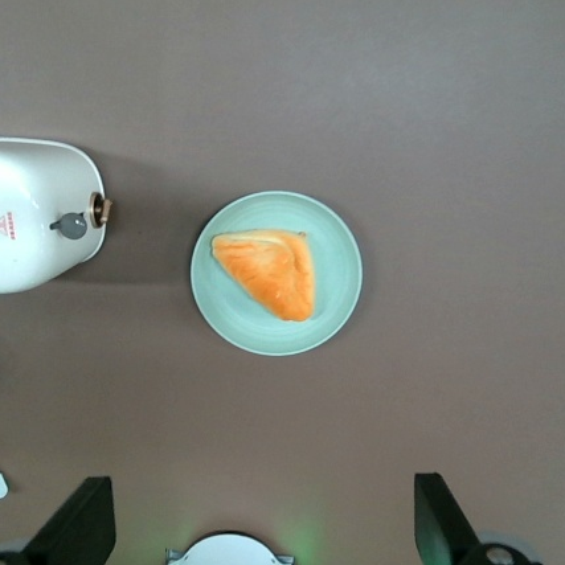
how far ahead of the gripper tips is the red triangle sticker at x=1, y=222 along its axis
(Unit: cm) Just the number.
28.6
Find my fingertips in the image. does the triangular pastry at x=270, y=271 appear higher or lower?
Higher.
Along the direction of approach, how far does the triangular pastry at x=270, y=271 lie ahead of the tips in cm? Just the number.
41.7
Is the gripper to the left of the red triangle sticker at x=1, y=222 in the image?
No.
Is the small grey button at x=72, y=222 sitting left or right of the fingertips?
left
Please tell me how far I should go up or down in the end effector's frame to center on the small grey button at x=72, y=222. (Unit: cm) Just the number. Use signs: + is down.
-7.9
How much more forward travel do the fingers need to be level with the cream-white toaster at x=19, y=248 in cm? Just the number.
29.0
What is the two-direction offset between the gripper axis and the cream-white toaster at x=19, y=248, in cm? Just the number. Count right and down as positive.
(-23.4, -5.7)
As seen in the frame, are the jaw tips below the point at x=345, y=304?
Yes.
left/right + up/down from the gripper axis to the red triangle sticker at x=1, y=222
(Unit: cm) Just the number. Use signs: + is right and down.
(-24.6, -7.9)
